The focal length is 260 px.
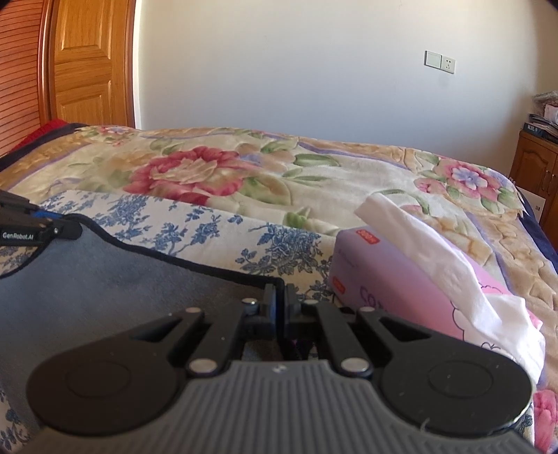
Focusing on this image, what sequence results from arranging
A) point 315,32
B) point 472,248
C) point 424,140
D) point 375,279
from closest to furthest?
point 375,279
point 472,248
point 315,32
point 424,140

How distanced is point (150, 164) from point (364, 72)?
1154 mm

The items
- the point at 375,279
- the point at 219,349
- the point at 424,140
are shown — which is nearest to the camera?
the point at 219,349

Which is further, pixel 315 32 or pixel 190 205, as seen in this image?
pixel 315 32

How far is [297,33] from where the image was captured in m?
1.09

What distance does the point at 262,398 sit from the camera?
46mm

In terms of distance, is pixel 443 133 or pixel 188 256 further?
pixel 443 133

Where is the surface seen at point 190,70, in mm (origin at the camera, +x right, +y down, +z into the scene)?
(-573, -1004, 1351)

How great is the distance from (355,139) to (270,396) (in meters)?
1.43

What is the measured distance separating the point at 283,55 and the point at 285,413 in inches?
59.16

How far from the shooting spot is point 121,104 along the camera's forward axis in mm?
1420

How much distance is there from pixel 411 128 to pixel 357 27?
0.62 meters

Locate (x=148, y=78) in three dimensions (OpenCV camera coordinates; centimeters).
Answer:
(-94.6, -107.5, 144.1)

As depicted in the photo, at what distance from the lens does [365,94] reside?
3.854 ft

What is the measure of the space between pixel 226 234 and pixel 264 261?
0.06 meters

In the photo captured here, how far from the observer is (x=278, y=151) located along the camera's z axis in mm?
582

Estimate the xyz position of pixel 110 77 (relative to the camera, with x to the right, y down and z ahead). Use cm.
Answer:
(-114.5, -102.2, 123.6)

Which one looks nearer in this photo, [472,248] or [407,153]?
[472,248]

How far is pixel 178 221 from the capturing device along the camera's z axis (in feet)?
0.95

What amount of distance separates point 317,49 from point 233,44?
492 millimetres

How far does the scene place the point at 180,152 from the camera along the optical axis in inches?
22.67

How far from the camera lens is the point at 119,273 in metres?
0.20

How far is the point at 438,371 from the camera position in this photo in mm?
47
